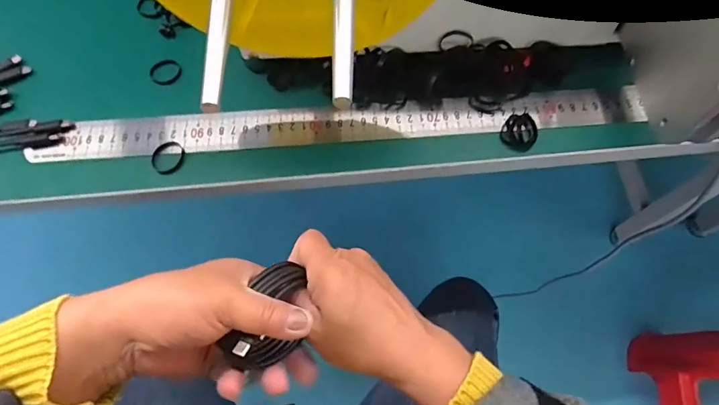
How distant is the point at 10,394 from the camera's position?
20.6cm

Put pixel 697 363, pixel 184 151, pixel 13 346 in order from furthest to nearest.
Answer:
pixel 697 363, pixel 184 151, pixel 13 346

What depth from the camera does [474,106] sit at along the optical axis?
0.382m

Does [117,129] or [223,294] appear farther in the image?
[117,129]

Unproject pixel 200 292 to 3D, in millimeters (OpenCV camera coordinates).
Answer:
(-82, 46, 228)

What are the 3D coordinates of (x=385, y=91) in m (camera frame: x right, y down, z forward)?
(0.023, -0.097, 0.387)

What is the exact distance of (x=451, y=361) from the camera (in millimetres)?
267

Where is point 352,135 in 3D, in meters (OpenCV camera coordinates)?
(-0.006, -0.057, 0.374)

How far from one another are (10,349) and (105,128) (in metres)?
0.214

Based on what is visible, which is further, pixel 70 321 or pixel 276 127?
pixel 276 127

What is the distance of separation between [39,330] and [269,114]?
227mm

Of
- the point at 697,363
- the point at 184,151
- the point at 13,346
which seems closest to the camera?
the point at 13,346

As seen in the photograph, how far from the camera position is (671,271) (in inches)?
41.18

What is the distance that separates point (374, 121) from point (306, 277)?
0.523 ft

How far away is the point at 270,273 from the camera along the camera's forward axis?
0.881 feet

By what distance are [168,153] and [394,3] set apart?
0.698ft

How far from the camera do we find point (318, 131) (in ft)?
1.222

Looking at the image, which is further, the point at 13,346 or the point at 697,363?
the point at 697,363

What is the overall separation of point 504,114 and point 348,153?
0.137 m

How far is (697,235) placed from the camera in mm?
1106

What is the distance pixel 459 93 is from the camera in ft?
1.267

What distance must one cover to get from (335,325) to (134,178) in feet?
0.720

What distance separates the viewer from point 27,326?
21.8cm
